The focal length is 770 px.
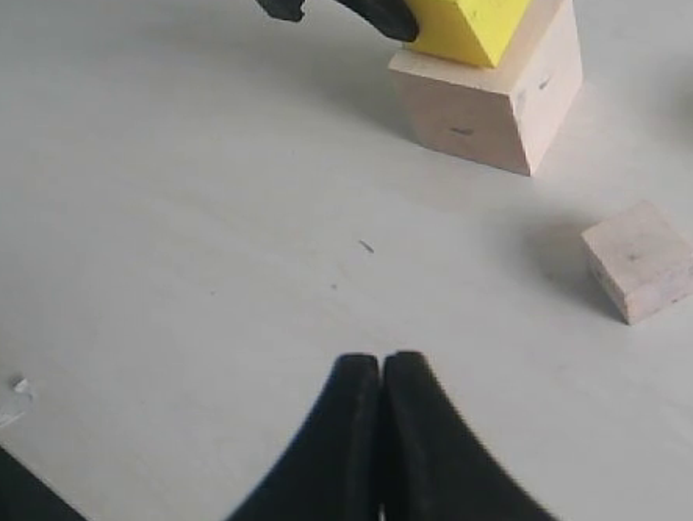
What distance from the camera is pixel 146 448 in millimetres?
480

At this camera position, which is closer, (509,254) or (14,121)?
(509,254)

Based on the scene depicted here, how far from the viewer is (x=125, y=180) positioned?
0.598m

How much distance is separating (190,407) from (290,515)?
1.377ft

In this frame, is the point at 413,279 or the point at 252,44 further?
the point at 252,44

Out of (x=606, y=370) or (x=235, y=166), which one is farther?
(x=235, y=166)

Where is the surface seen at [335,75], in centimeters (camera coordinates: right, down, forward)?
(-0.8, -13.9, 57.2)

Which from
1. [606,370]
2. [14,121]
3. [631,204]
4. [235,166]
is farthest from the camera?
[14,121]

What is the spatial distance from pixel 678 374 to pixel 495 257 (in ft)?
0.385

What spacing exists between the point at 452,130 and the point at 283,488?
0.408 m

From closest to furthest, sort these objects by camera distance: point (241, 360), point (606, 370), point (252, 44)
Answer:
point (606, 370)
point (241, 360)
point (252, 44)

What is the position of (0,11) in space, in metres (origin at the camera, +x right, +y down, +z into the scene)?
(-0.351, -0.253, 0.783)

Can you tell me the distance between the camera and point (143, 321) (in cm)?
52.7

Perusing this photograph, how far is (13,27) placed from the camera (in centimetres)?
76.3

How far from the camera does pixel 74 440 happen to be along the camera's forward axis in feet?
1.646

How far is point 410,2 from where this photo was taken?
38.7 cm

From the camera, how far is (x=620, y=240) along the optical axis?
38.5cm

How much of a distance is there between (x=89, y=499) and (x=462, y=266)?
0.851 feet

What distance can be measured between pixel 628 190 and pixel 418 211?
12.6 cm

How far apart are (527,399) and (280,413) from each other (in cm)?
14.2

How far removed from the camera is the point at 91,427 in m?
0.501

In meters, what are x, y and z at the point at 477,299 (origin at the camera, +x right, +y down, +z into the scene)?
(0.075, 0.022, 0.443)

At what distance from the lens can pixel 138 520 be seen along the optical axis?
0.459 meters
